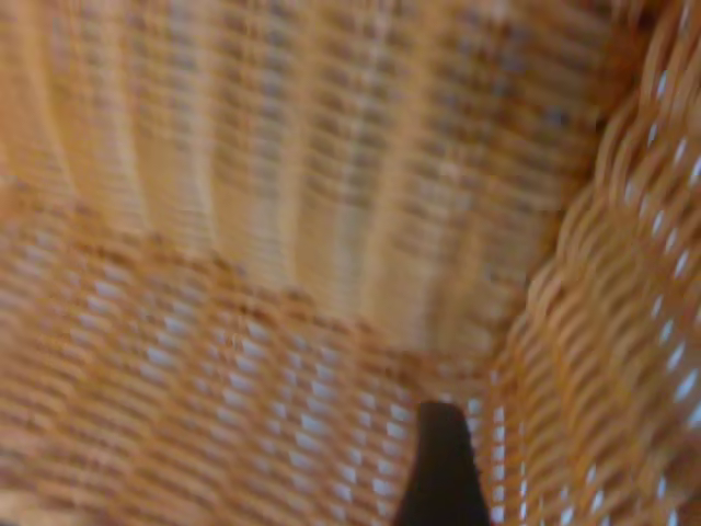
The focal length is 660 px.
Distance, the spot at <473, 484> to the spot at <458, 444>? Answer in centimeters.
Around 1.4 centimeters.
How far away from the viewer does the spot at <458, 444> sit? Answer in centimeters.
Around 10.5 centimeters.
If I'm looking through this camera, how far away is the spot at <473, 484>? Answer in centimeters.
Around 9.2 centimeters.
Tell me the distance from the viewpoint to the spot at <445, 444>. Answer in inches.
Around 4.1 inches.
